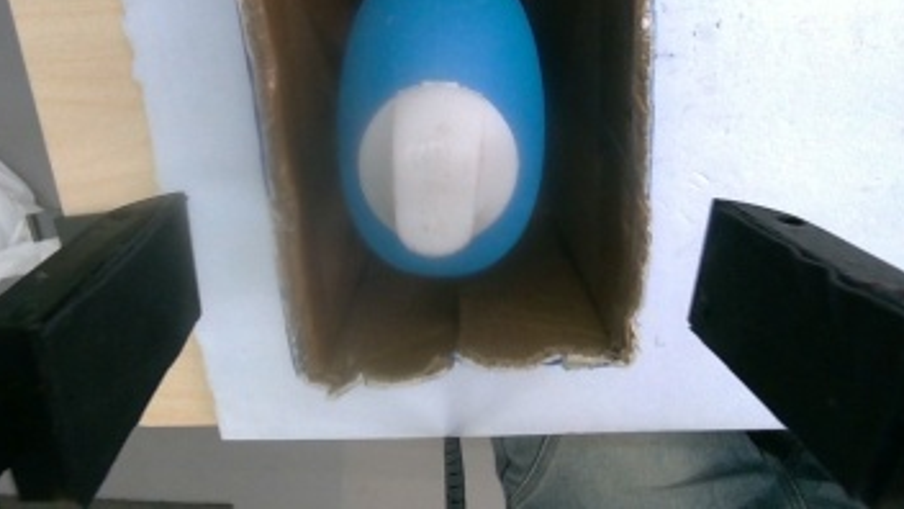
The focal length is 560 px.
The real-world width of the white cap is close to 3.2 cm.
Relative to the camera, the box sits at a depth of 18.4 cm.
From the viewpoint of this photo, the white cap is 10.5 cm away.
The actual distance between the blue bottle at pixel <443, 80> and the white cap at pixel <437, 160> is close to 2.4 cm.
